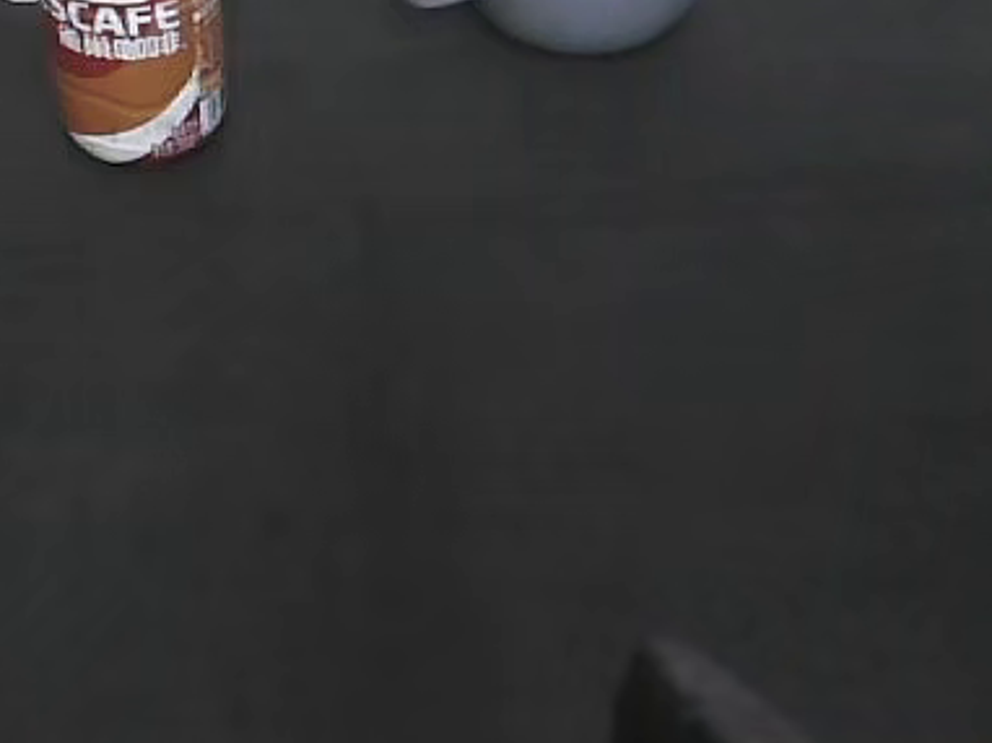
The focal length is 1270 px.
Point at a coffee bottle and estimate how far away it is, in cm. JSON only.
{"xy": [128, 29], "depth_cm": 32.3}
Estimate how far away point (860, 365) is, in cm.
30.8
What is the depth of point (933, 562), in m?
0.27
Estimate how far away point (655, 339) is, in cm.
31.6
